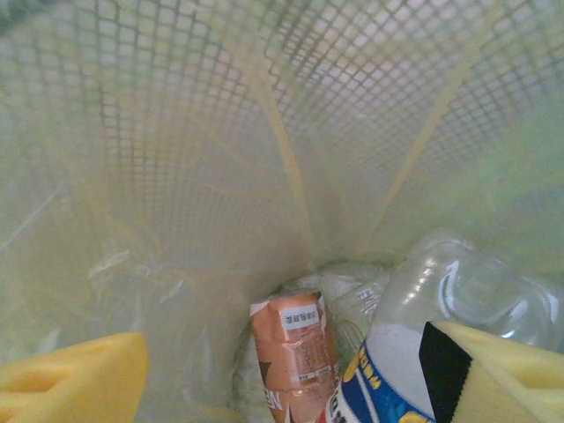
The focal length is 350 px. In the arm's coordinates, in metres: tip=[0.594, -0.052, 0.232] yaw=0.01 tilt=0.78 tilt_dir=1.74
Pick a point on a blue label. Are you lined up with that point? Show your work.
Blue label: at (381, 399)
Where the gripper would land if it went straight down: (322, 331)
Gap right in the picture ≈ 0.030 m
Gap up in the picture ≈ -0.027 m
Picture right, in the arm's axes = (cos(yaw), sin(yaw)) = (cos(0.01), sin(0.01)) = (1.000, 0.010)
Picture up, in the arm's axes = (-sin(yaw), cos(yaw)) = (-0.010, 1.000)
Move = gap right · picture right + gap up · picture up = 0.030 · (1.000, 0.010) + (-0.027) · (-0.010, 1.000) = (0.030, -0.027) m
New position = tip + move = (0.594, -0.052) + (0.030, -0.027) = (0.624, -0.079) m
Length of the move = √(0.030² + (-0.027)²) = 0.040 m
Lined up (within 0.02 m)? 0.040 ≥ 0.02, so no
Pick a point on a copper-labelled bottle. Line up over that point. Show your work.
Copper-labelled bottle: at (295, 352)
Where the gripper would land if it went straight down: (322, 331)
Gap right in the picture ≈ -0.018 m
Gap up in the picture ≈ -0.014 m
Picture right, in the arm's axes = (cos(yaw), sin(yaw)) = (cos(0.01), sin(0.01)) = (1.000, 0.010)
Picture up, in the arm's axes = (-sin(yaw), cos(yaw)) = (-0.010, 1.000)
Move = gap right · picture right + gap up · picture up = -0.018 · (1.000, 0.010) + (-0.014) · (-0.010, 1.000) = (-0.018, -0.014) m
New position = tip + move = (0.594, -0.052) + (-0.018, -0.014) = (0.576, -0.066) m
Length of the move = √((-0.018)² + (-0.014)²) = 0.023 m
Already lined up (within 0.02 m)? 0.023 ≥ 0.02, so no
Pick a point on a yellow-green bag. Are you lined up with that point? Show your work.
Yellow-green bag: at (219, 175)
Where the gripper would land if it went straight down: (322, 331)
Gap right in the picture ≈ -0.019 m
Gap up in the picture ≈ 0.050 m
Picture right, in the arm's axes = (cos(yaw), sin(yaw)) = (cos(0.01), sin(0.01)) = (1.000, 0.010)
Picture up, in the arm's axes = (-sin(yaw), cos(yaw)) = (-0.010, 1.000)
Move = gap right · picture right + gap up · picture up = -0.019 · (1.000, 0.010) + 0.050 · (-0.010, 1.000) = (-0.019, 0.050) m
New position = tip + move = (0.594, -0.052) + (-0.019, 0.050) = (0.575, -0.002) m
Length of the move = √((-0.019)² + 0.050²) = 0.053 m
Lined up (within 0.02 m)? 0.053 ≥ 0.02, so no
